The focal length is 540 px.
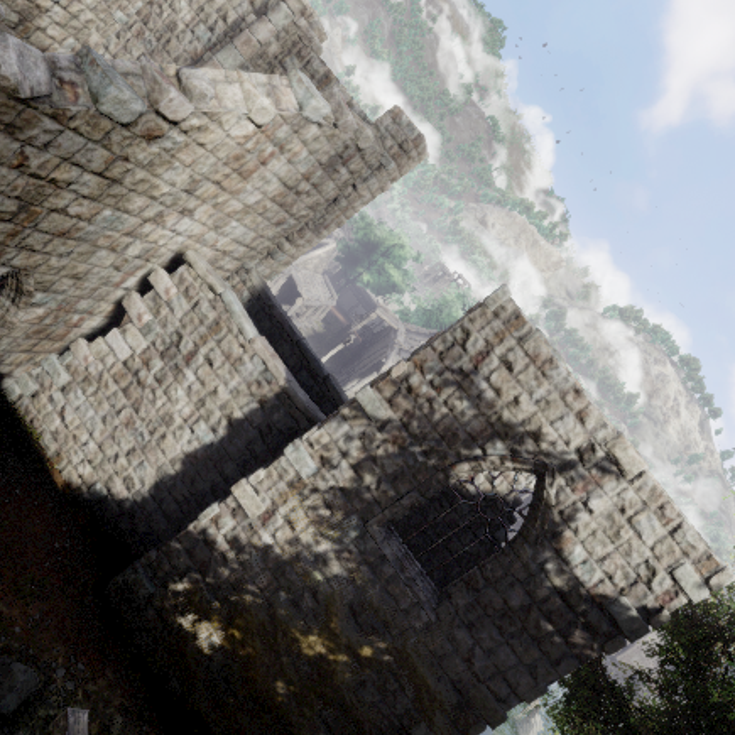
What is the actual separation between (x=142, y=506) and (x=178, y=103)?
8.53 meters

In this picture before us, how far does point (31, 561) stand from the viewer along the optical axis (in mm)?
10510

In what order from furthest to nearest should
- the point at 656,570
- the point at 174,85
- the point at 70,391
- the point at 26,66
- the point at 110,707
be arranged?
the point at 70,391, the point at 110,707, the point at 656,570, the point at 174,85, the point at 26,66

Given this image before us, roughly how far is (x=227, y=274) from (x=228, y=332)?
3823 millimetres

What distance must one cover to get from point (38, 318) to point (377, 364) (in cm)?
2713

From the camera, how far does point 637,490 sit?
917 centimetres

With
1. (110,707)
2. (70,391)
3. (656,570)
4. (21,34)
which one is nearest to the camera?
(656,570)

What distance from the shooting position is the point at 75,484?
1257 centimetres

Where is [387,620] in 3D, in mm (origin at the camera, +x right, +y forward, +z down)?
(364, 10002, 4595)

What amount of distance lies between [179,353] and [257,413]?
2.24m

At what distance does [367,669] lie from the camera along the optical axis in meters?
10.1

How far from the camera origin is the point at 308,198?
14.0 metres

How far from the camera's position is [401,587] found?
9.95 metres

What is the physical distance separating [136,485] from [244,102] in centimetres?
849

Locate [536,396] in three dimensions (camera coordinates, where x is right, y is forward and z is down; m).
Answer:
(2.92, 9.41, 0.49)

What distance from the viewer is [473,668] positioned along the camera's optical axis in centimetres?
976

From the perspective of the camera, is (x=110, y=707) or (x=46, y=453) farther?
(x=46, y=453)

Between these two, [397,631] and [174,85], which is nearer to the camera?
[174,85]

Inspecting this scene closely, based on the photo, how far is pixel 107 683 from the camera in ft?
33.3

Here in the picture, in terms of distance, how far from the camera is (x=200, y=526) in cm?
1064

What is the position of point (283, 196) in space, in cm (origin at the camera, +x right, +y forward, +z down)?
(-208, 1310, -420)

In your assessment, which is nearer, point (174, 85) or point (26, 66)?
point (26, 66)

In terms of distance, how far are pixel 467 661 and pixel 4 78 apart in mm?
11127
